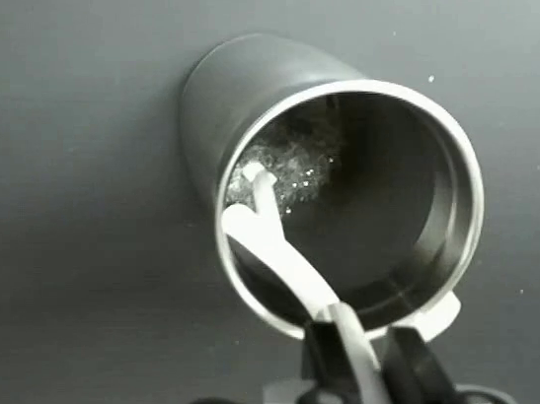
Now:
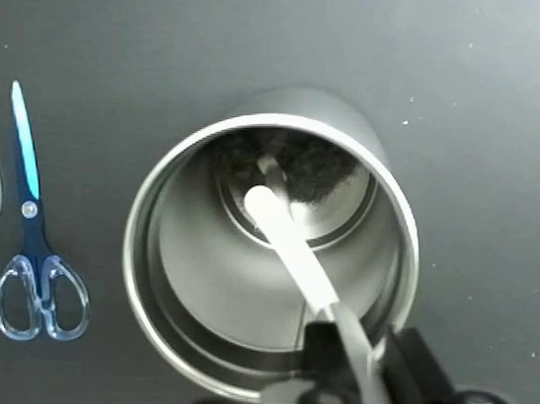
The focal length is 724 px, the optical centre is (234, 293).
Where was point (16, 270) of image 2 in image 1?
out of view
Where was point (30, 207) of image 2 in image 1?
out of view
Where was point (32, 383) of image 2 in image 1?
out of view
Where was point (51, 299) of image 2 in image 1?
out of view
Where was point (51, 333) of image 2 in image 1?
out of view
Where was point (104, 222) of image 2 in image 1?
out of view
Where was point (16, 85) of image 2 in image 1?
out of view
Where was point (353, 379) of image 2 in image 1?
on the gripper
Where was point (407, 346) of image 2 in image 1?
on the gripper
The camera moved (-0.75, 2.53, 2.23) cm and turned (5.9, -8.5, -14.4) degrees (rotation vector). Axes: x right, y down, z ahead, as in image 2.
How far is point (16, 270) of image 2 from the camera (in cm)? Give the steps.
Match in image 1: out of view, so can't triangulate
Depth ≈ 46.3 cm
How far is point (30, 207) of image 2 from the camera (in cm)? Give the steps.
Match in image 1: out of view, so can't triangulate
Depth ≈ 44.9 cm
